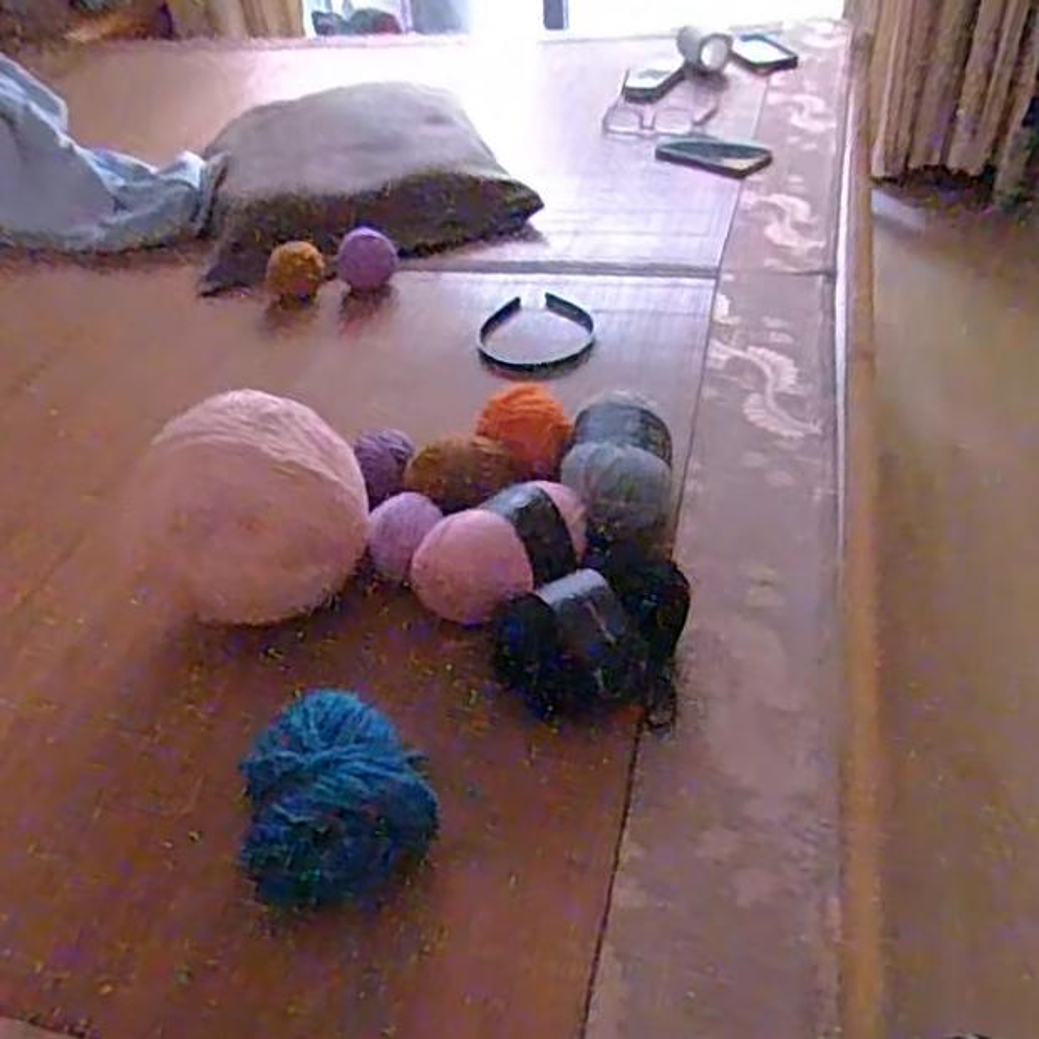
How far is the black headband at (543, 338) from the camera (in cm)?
94.0
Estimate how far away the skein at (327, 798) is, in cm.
51.2
